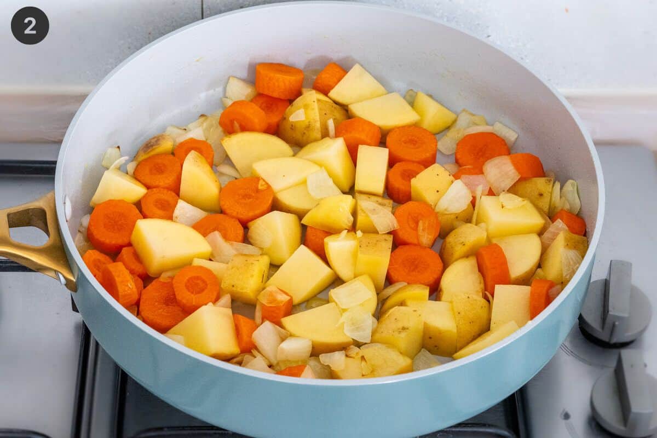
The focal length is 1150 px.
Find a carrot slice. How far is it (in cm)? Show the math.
Position in the image: (415, 266)
Edge pixels: (390, 260), (442, 272)
Size in the image = √((442 - 390)² + (272 - 260)²) = 53 px
Actual size ≈ 2.7 cm
Distance = focal length × actual size / size in the image = 1150 × 2.7 / 53 = 58.6 cm
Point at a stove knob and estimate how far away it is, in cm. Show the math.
Position in the image: (615, 309)
Edge pixels: (607, 346), (624, 261)
Size in the image = √((624 - 607)² + (346 - 261)²) = 87 px
Actual size ≈ 4.4 cm
Distance = focal length × actual size / size in the image = 1150 × 4.4 / 87 = 58.2 cm
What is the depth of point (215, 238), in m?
0.59
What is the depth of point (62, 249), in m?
0.53
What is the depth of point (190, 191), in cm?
61.2
